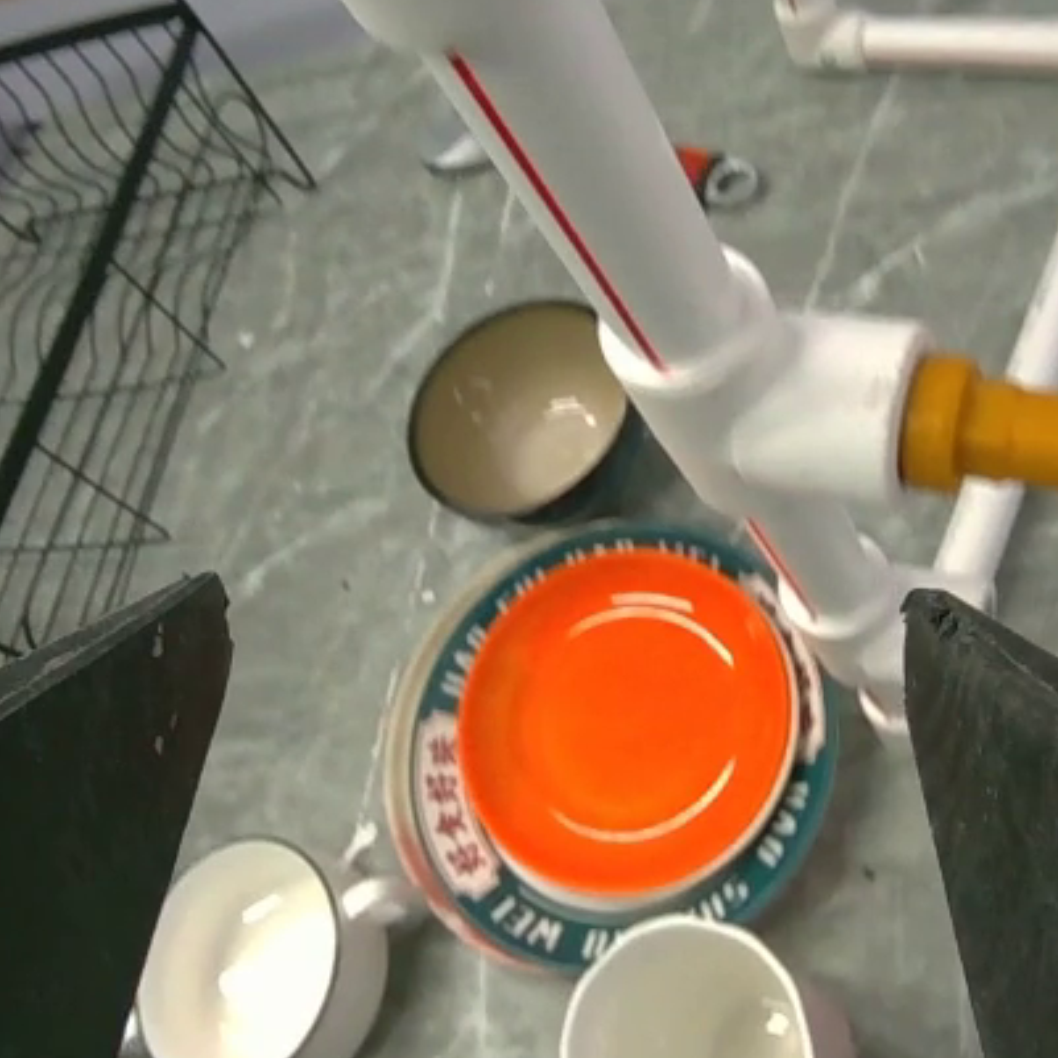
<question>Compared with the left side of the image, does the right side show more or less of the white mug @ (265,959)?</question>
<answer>less</answer>
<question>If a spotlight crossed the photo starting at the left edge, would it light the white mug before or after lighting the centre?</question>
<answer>before</answer>
